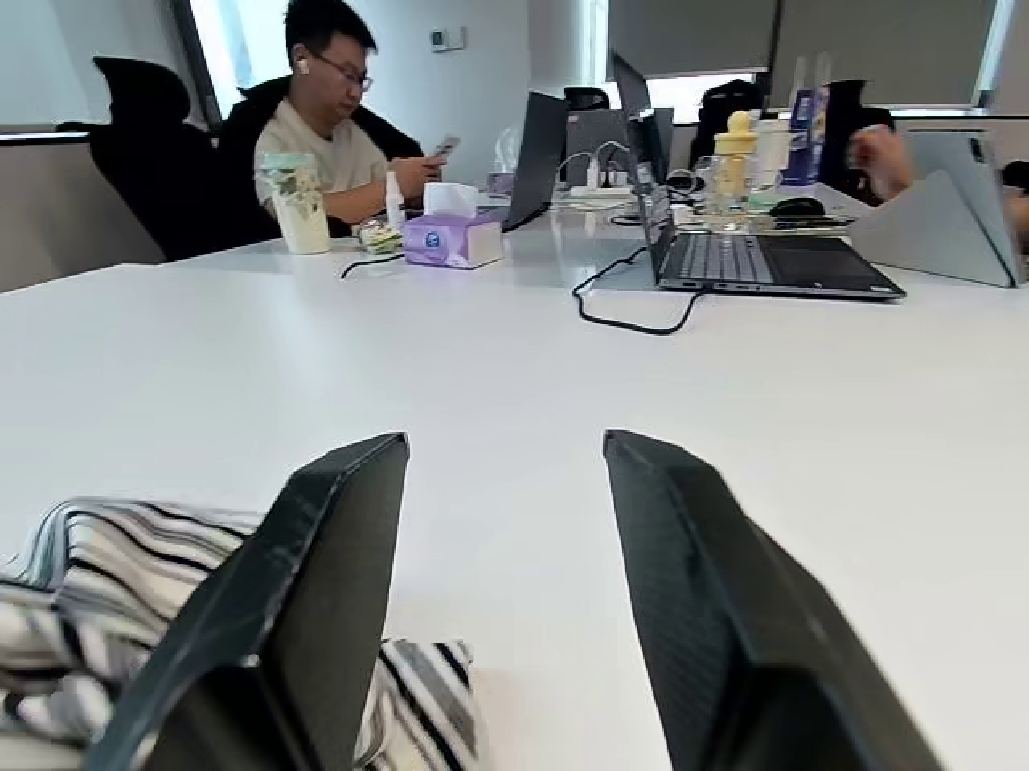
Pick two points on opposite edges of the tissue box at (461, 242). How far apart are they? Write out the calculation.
True span ≈ 14.8 cm
Endpoints: (404, 242), (500, 242)
Span in pixels = 500 - 404 = 96 px
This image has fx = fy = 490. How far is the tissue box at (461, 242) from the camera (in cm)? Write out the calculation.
Depth = focal length × true span / span in pixels = 490 × 14.8 / 96 = 75.5 cm
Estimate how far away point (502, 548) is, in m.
0.225
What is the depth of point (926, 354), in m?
0.404
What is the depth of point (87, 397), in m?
0.378
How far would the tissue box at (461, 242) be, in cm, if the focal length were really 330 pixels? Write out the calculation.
Depth = focal length × true span / span in pixels = 330 × 14.8 / 96 = 50.9 cm
